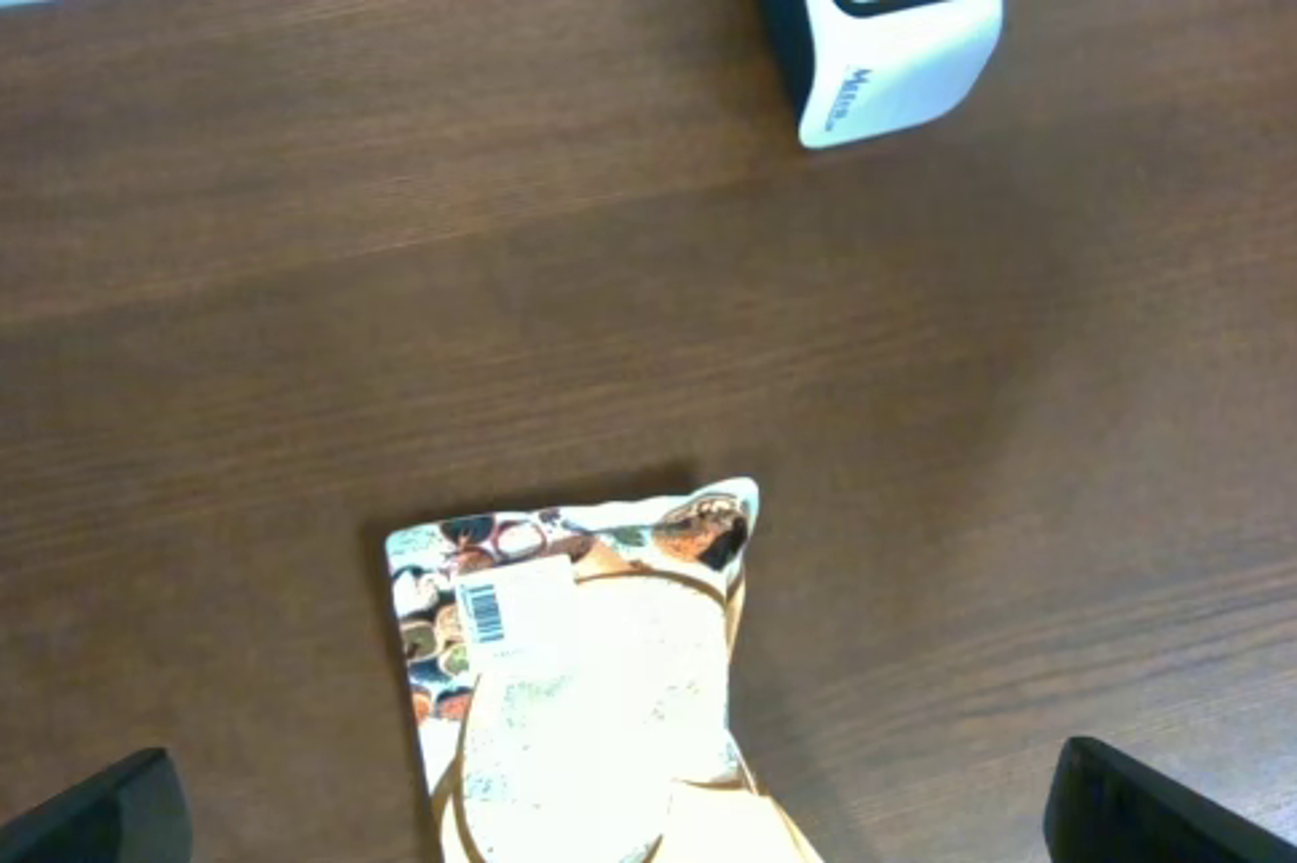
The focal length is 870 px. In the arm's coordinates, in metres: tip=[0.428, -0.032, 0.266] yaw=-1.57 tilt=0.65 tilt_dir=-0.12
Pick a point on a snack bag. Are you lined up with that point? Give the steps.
Snack bag: at (631, 858)
Where the gripper would land if lowered vertically: (562, 691)
Error right in the image: about 0.029 m
Error up in the image: about -0.064 m
Image right, in the arm's axes = (cos(yaw), sin(yaw)) = (cos(-1.57), sin(-1.57)) = (0.001, -1.000)
Image up, in the arm's axes = (-sin(yaw), cos(yaw)) = (1.000, 0.001)
Move = error right * image right + error up * image up = 0.029 * (0.001, -1.000) + (-0.064) * (1.000, 0.001) = (-0.064, -0.029) m
Goal = tip + move = (0.428, -0.032) + (-0.064, -0.029) = (0.364, -0.061) m
Distance to move = sqrt((-0.064)^2 + (-0.029)^2) = 0.070 m
Lined up (within 0.02 m)? 0.070 >= 0.02, so no
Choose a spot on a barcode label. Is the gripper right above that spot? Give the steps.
Barcode label: at (518, 599)
Where the gripper would land if lowered vertically: (562, 691)
Error right in the image: about -0.019 m
Error up in the image: about 0.037 m
Image right, in the arm's axes = (cos(yaw), sin(yaw)) = (cos(-1.57), sin(-1.57)) = (0.001, -1.000)
Image up, in the arm's axes = (-sin(yaw), cos(yaw)) = (1.000, 0.001)
Move = error right * image right + error up * image up = -0.019 * (0.001, -1.000) + 0.037 * (1.000, 0.001) = (0.037, 0.019) m
Goal = tip + move = (0.428, -0.032) + (0.037, 0.019) = (0.465, -0.013) m
Distance to move = sqrt(0.037^2 + 0.019^2) = 0.042 m
Lined up (within 0.02 m)? 0.042 >= 0.02, so no
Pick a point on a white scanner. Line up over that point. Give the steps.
White scanner: at (880, 57)
Where the gripper would land if lowered vertically: (562, 691)
Error right in the image: about 0.128 m
Error up in the image: about 0.267 m
Image right, in the arm's axes = (cos(yaw), sin(yaw)) = (cos(-1.57), sin(-1.57)) = (0.001, -1.000)
Image up, in the arm's axes = (-sin(yaw), cos(yaw)) = (1.000, 0.001)
Move = error right * image right + error up * image up = 0.128 * (0.001, -1.000) + 0.267 * (1.000, 0.001) = (0.267, -0.128) m
Goal = tip + move = (0.428, -0.032) + (0.267, -0.128) = (0.695, -0.160) m
Distance to move = sqrt(0.267^2 + (-0.128)^2) = 0.296 m
Lined up already (within 0.02 m)? 0.296 >= 0.02, so no
